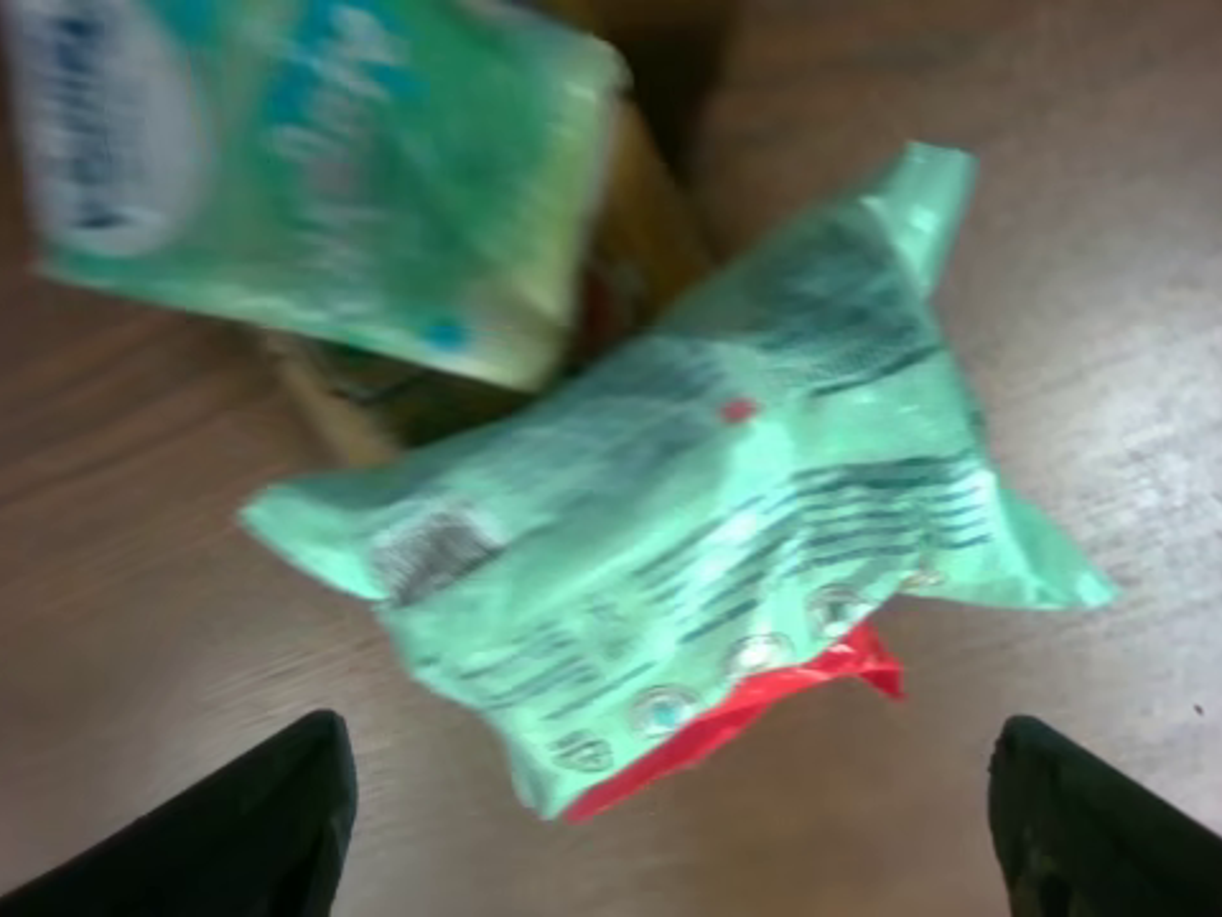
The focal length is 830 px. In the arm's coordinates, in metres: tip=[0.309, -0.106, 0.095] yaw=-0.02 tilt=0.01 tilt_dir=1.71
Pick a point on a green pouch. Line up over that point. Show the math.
Green pouch: at (726, 510)
Going straight down, the gripper lands at: (667, 607)
Offset right in the image ≈ 0.009 m
Offset up in the image ≈ 0.015 m
Image right, in the arm's axes = (cos(yaw), sin(yaw)) = (cos(-0.02), sin(-0.02)) = (1.000, -0.020)
Image up, in the arm's axes = (-sin(yaw), cos(yaw)) = (0.020, 1.000)
Move = offset right × image right + offset up × image up = 0.009 × (1.000, -0.020) + 0.015 × (0.020, 1.000) = (0.009, 0.015) m
New position = tip + move = (0.309, -0.106) + (0.009, 0.015) = (0.318, -0.091) m
Length of the move = √(0.009² + 0.015²) = 0.017 m
Lined up before moving (within 0.02 m)? 0.017 < 0.02, so yes
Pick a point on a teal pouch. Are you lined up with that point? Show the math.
Teal pouch: at (319, 154)
Going straight down, the gripper lands at: (667, 607)
Offset right in the image ≈ -0.045 m
Offset up in the image ≈ 0.062 m
Image right, in the arm's axes = (cos(yaw), sin(yaw)) = (cos(-0.02), sin(-0.02)) = (1.000, -0.020)
Image up, in the arm's axes = (-sin(yaw), cos(yaw)) = (0.020, 1.000)
Move = offset right × image right + offset up × image up = -0.045 × (1.000, -0.020) + 0.062 × (0.020, 1.000) = (-0.044, 0.063) m
New position = tip + move = (0.309, -0.106) + (-0.044, 0.063) = (0.265, -0.043) m
Length of the move = √((-0.044)² + 0.063²) = 0.077 m
Lined up (within 0.02 m)? 0.077 ≥ 0.02, so no
